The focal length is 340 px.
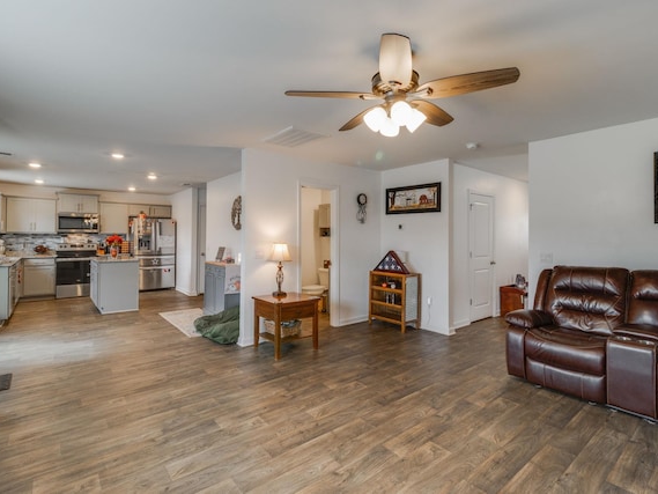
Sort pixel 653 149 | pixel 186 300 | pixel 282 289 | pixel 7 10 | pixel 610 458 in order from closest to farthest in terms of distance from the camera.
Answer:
1. pixel 7 10
2. pixel 610 458
3. pixel 653 149
4. pixel 282 289
5. pixel 186 300

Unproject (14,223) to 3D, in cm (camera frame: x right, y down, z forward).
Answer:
(-660, -48, 720)

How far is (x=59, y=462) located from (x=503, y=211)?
21.4ft

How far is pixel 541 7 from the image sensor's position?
1.70 meters

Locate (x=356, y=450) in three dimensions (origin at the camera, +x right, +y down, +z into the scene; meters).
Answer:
(0.18, 1.30, 2.18)

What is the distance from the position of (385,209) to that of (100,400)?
14.9 feet

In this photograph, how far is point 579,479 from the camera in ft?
6.31

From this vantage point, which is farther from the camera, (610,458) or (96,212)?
(96,212)

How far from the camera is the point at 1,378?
3213mm

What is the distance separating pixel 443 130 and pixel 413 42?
1739 millimetres

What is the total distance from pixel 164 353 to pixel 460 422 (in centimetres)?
322

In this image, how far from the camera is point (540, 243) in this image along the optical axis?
13.2 ft

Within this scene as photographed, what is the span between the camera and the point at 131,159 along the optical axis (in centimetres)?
502

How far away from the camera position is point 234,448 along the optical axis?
7.24 feet

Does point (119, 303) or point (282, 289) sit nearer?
point (282, 289)

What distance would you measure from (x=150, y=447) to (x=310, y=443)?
1.03 metres

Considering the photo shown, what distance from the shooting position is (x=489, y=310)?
5.89 m

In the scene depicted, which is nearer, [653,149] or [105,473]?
[105,473]

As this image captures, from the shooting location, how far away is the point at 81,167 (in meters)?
5.58

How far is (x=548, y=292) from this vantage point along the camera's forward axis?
140 inches

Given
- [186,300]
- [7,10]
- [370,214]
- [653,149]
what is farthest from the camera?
[186,300]

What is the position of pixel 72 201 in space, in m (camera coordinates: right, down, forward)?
(-5.77, -1.01, 7.70)

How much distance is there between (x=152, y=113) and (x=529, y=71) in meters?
3.12
